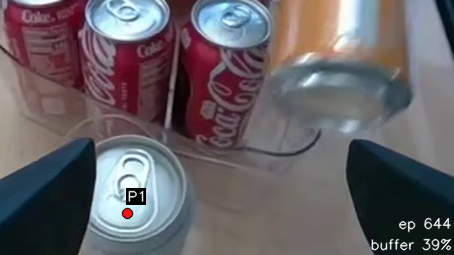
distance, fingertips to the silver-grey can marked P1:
95 millimetres
